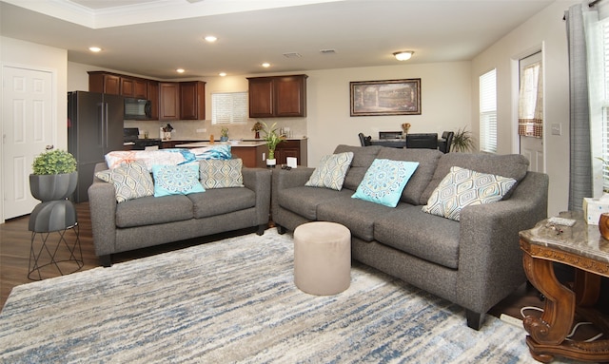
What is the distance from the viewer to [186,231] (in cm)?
340

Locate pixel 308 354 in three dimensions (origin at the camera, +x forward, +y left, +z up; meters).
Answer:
(1.81, -0.02, -0.85)

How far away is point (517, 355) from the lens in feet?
5.82

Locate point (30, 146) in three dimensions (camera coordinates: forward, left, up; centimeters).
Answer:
(508, 380, 49)

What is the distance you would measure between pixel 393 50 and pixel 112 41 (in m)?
4.21

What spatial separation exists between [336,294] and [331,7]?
2.87 metres

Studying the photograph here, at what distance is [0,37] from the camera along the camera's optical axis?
4.68m

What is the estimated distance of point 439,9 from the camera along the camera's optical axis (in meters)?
3.91

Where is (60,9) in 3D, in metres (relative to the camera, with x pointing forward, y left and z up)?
(4.05, 2.70, 1.91)

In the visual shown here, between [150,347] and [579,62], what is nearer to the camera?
[150,347]

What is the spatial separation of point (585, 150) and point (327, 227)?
221 cm

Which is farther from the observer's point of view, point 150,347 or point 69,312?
point 69,312

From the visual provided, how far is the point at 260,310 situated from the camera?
7.43ft

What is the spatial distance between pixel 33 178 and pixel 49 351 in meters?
1.48

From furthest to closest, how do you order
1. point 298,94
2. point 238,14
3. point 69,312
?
point 298,94 → point 238,14 → point 69,312

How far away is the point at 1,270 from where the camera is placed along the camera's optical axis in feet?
9.82

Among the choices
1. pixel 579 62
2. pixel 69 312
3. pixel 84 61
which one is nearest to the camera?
pixel 69 312

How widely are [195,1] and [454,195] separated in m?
3.30

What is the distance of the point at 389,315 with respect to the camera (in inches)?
86.3

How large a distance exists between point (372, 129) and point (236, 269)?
5.41 meters

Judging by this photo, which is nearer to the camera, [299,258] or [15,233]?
[299,258]

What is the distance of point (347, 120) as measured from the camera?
7.77m

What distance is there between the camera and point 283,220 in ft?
12.3
